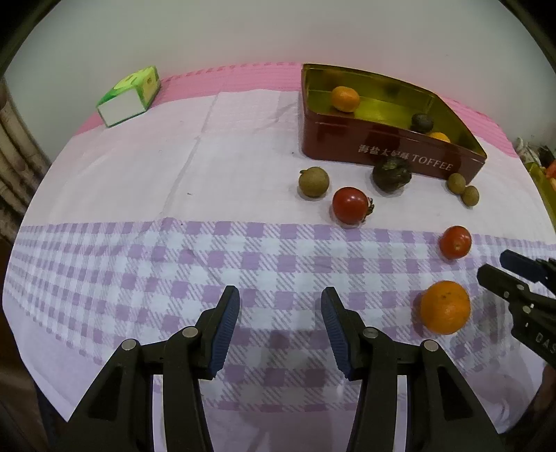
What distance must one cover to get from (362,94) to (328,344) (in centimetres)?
35.4

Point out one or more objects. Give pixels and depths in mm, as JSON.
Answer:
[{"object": "green tissue box", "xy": [129, 95], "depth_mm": 243}, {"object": "orange", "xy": [445, 307], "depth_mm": 101}]

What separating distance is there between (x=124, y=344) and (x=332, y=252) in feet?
0.466

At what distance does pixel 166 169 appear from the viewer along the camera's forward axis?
0.661 feet

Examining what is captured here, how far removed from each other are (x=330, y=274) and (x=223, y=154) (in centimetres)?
15.8

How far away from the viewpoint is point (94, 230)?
167 millimetres

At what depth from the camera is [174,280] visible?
14.5cm

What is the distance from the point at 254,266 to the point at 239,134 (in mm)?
160

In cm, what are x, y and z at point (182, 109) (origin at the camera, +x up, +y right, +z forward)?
(19.7, -15.0, 26.9)

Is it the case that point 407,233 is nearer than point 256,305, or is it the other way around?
point 256,305

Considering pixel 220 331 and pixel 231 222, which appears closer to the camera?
pixel 220 331

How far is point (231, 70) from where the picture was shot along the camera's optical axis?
340mm

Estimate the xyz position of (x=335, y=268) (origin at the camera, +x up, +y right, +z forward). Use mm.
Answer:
(-24, 41, 149)

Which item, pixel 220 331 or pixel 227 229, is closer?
pixel 220 331

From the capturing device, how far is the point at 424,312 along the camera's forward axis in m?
0.115

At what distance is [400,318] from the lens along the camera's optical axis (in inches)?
5.07

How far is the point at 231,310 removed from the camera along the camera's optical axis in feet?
0.347

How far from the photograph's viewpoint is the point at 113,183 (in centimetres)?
19.8
